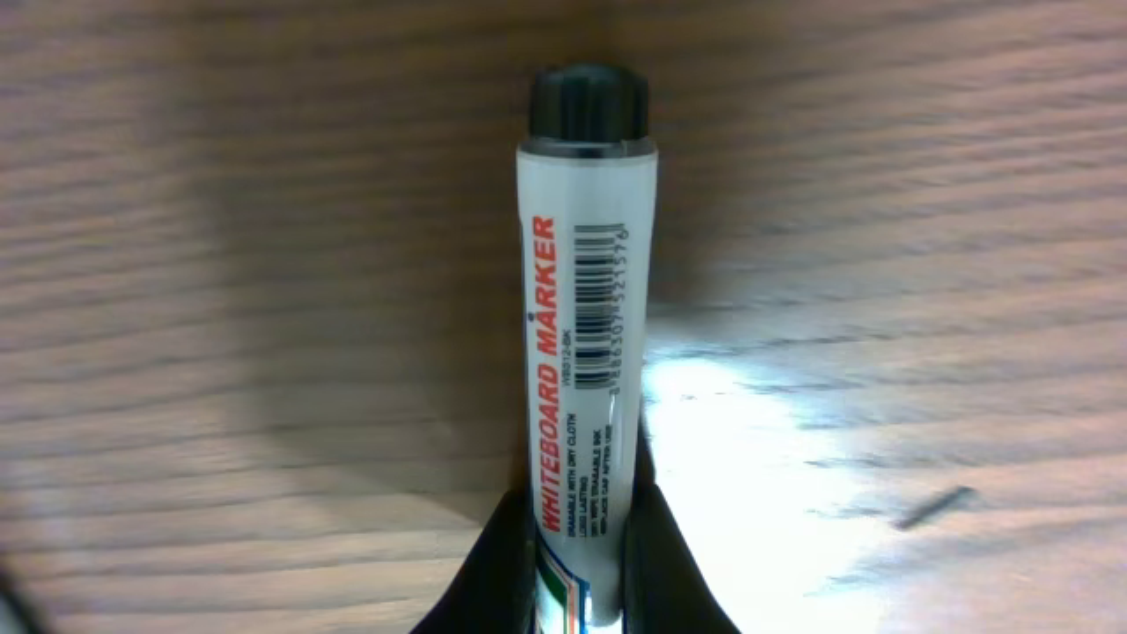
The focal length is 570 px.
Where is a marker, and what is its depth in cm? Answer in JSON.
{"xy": [589, 150], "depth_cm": 5.8}
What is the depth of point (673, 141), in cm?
7.2
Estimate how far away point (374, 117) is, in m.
0.070
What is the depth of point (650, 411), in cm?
8.8
